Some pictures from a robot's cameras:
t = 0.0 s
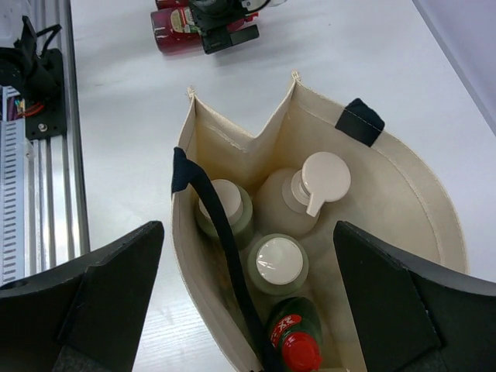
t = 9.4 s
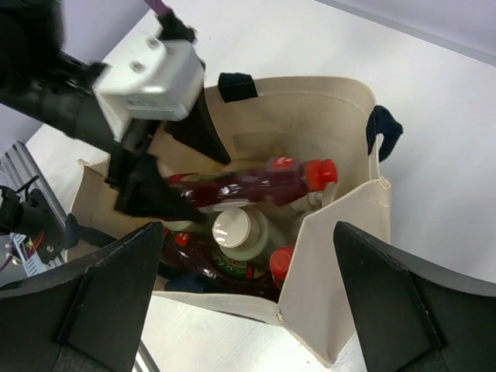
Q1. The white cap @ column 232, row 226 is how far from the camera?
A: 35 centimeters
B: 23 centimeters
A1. A

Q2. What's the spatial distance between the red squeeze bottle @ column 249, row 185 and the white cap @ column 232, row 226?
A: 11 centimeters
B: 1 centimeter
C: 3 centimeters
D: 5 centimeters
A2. D

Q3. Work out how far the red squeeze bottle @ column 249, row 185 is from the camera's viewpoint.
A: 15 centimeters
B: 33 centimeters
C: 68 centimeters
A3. B

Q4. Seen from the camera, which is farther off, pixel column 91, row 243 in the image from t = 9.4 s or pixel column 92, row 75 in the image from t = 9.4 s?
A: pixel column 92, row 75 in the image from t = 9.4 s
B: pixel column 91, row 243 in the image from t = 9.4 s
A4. B

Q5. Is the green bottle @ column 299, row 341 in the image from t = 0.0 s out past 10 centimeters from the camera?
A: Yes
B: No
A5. A

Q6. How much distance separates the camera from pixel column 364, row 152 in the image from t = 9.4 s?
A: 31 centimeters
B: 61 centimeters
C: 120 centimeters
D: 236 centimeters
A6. A

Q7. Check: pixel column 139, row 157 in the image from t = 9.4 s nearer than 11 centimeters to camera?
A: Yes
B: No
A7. B

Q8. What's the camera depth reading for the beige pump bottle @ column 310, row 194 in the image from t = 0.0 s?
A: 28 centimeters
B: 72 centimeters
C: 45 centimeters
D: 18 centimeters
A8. A

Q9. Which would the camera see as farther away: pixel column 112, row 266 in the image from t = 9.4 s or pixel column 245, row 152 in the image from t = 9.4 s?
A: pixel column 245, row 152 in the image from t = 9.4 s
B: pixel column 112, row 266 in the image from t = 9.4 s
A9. A

